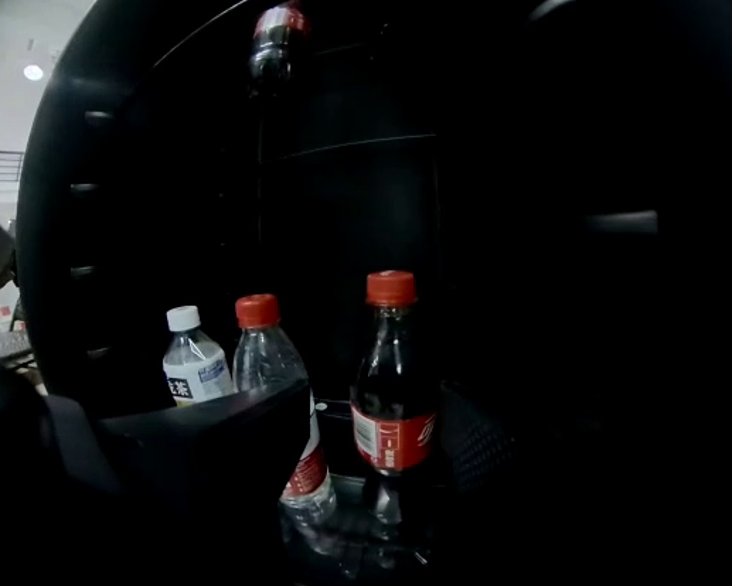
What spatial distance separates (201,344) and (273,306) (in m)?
0.091

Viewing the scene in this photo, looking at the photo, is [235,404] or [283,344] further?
[283,344]

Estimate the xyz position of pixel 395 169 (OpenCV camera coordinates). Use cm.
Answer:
(3.8, -15.9, 24.9)

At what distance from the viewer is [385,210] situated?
26.5cm

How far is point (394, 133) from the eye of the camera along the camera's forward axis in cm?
23.7

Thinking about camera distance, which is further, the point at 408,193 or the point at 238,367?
the point at 408,193

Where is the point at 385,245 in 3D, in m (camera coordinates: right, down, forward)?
(0.026, -0.062, 0.275)

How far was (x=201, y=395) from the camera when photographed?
153 mm

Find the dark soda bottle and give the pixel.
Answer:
[392,382]

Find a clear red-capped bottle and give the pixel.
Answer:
(269, 360)

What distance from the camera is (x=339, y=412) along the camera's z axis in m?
0.314

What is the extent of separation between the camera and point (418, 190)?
0.819 ft

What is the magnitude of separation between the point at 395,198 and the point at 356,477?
0.347 m

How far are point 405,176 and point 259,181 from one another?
8.64 inches

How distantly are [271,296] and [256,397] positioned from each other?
95 millimetres

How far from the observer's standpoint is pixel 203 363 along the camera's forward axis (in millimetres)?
157

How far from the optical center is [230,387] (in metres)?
0.183

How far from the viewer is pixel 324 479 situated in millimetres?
172

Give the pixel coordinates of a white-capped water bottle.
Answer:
[194, 360]

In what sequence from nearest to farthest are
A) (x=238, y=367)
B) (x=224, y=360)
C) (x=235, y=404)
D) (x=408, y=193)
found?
(x=235, y=404) → (x=238, y=367) → (x=224, y=360) → (x=408, y=193)
